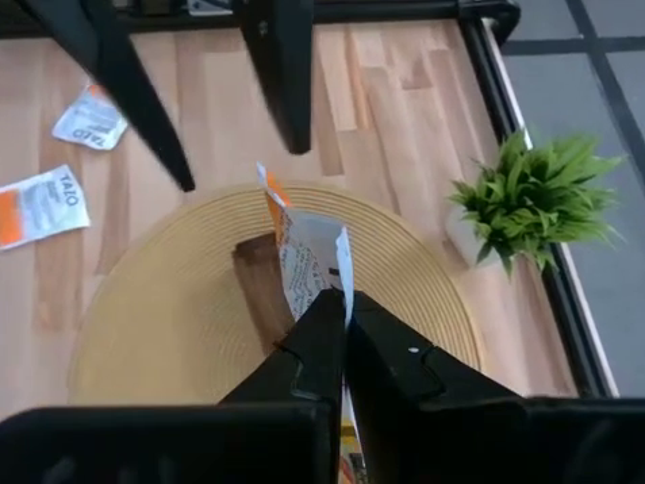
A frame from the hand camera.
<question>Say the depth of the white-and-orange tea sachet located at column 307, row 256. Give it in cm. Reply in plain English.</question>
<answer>In this image, the depth of the white-and-orange tea sachet located at column 307, row 256 is roughly 11.6 centimeters.</answer>
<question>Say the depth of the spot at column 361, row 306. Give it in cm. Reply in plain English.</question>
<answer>In this image, the depth of the spot at column 361, row 306 is roughly 9.7 centimeters.</answer>
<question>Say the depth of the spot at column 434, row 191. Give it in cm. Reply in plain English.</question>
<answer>In this image, the depth of the spot at column 434, row 191 is roughly 47.5 centimeters.</answer>
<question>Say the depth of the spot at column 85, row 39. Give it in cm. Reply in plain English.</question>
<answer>In this image, the depth of the spot at column 85, row 39 is roughly 9.5 centimeters.</answer>
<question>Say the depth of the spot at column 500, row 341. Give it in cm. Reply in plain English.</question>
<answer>In this image, the depth of the spot at column 500, row 341 is roughly 43.2 centimeters.</answer>
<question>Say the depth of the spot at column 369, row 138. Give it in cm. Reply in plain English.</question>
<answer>In this image, the depth of the spot at column 369, row 138 is roughly 48.6 centimeters.</answer>
